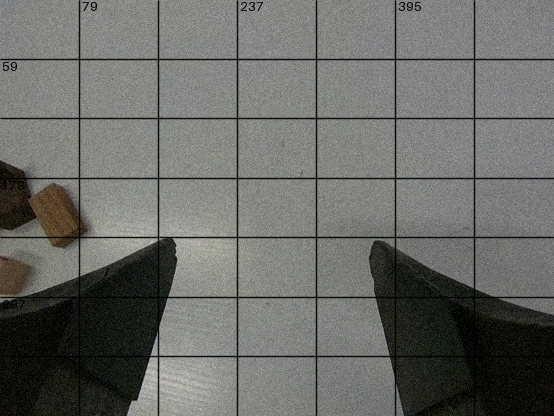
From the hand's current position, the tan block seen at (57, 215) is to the left.
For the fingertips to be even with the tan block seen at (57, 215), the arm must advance 4.6 inches.
